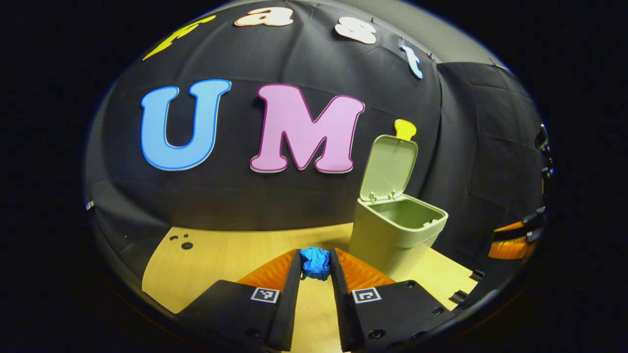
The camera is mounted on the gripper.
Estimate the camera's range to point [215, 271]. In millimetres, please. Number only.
326
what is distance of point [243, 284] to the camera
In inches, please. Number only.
2.4
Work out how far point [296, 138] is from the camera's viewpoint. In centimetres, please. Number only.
44.0
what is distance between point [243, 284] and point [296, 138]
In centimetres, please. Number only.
42.8
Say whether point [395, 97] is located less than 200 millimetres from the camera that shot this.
no
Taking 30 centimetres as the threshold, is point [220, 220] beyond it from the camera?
yes
